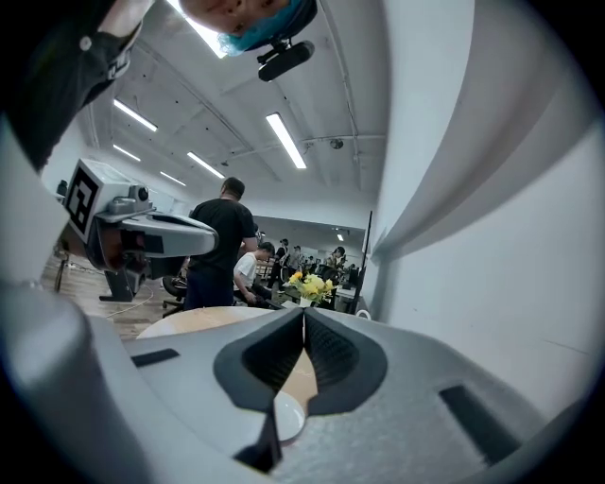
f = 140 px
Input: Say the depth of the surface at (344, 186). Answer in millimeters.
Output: I'd say 3472 millimeters.
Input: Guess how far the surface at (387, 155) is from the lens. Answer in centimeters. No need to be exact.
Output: Roughly 154 centimeters from the viewpoint.
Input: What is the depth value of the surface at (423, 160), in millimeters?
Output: Roughly 385 millimeters from the viewpoint.
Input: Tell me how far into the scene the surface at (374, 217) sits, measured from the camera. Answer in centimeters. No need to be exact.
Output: 302 centimeters.
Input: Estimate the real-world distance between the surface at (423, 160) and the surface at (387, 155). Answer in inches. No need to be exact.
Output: Looks like 61 inches.
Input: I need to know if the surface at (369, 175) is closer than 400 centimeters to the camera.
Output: Yep
